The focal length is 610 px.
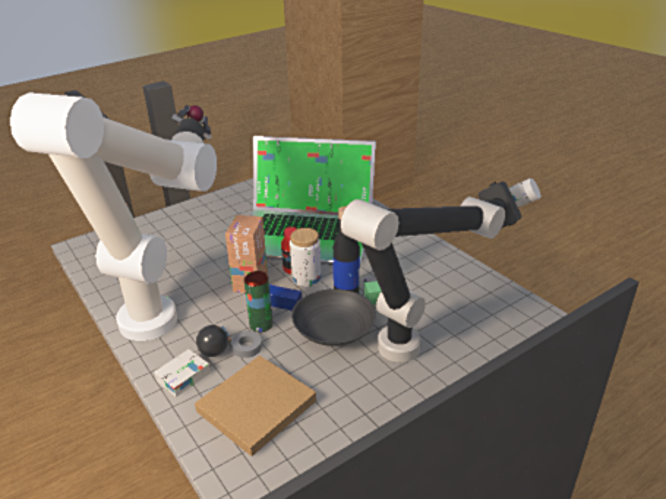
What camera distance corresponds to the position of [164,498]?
170.3cm

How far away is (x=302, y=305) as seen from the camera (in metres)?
1.353

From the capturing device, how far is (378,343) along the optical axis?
4.158 ft

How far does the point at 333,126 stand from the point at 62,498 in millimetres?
1888

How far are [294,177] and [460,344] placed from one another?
69.1 cm

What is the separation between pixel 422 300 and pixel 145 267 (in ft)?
1.822

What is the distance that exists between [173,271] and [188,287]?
8.6 cm

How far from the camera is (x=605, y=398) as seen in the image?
78.63 inches

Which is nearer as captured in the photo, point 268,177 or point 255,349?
point 255,349

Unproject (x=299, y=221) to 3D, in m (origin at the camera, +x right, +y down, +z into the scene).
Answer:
(-0.094, -0.077, 1.693)

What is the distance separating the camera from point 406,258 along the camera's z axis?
1557 millimetres

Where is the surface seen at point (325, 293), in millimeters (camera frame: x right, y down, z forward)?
(-17, 99, 1382)

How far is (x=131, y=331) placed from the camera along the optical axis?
1294mm

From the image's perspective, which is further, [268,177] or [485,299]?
[268,177]

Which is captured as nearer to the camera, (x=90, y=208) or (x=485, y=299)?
(x=90, y=208)

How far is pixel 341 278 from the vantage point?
137.1cm

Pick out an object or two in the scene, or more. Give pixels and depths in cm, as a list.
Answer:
- box [182, 372]: 119.3 cm
- can [258, 300]: 127.6 cm
- ball [211, 340]: 122.7 cm

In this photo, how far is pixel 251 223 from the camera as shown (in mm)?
1396
